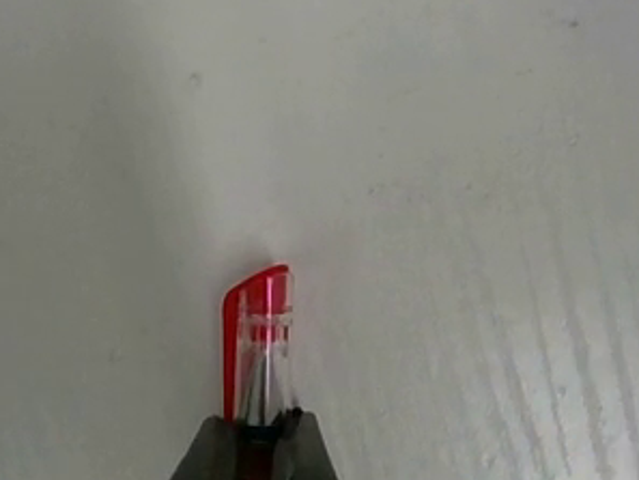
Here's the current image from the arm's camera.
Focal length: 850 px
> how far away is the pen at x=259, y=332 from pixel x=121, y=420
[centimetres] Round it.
~3 cm
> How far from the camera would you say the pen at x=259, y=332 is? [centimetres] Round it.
~15 cm
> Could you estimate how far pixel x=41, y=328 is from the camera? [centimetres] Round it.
~15 cm
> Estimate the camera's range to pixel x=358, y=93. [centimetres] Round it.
~15 cm
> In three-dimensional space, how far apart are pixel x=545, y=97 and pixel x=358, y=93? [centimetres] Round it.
~3 cm
